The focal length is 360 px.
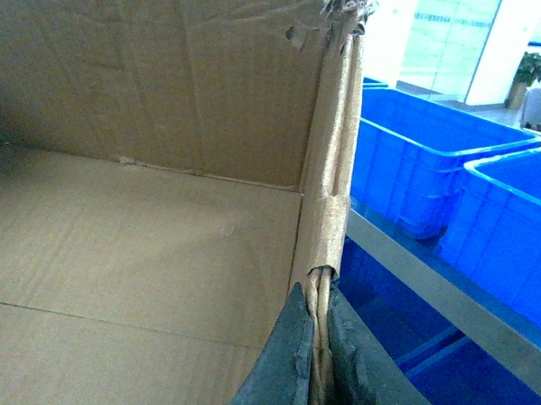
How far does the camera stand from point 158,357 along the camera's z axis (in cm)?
24.4

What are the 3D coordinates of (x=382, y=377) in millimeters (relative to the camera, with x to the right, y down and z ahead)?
(20, 32, 64)

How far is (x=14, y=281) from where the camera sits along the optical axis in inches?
10.89

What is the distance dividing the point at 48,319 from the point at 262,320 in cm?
15.2

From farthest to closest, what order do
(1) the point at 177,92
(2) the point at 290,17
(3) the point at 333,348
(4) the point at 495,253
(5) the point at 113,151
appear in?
(4) the point at 495,253 → (5) the point at 113,151 → (1) the point at 177,92 → (2) the point at 290,17 → (3) the point at 333,348

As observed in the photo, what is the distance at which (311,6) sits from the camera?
203 mm

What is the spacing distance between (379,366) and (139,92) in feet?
0.866

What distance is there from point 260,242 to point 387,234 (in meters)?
0.421

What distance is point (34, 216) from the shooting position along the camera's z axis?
31.5cm

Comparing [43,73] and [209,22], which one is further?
[43,73]

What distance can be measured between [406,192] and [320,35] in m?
0.475

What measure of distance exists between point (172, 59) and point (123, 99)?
6.4 centimetres

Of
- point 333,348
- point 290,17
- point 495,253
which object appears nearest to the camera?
point 333,348

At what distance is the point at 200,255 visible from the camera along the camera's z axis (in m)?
0.295

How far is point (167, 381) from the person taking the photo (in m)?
0.234

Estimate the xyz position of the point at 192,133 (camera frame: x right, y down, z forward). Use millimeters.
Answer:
(-64, -56, 301)

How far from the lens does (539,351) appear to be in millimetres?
446

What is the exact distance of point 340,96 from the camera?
15.5 centimetres

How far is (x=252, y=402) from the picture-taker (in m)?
0.060

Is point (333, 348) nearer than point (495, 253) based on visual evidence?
Yes

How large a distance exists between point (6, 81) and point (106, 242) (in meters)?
0.147

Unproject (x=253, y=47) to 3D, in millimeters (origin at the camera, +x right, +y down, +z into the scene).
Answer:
(-11, -97, 227)

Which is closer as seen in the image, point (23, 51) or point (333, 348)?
point (333, 348)
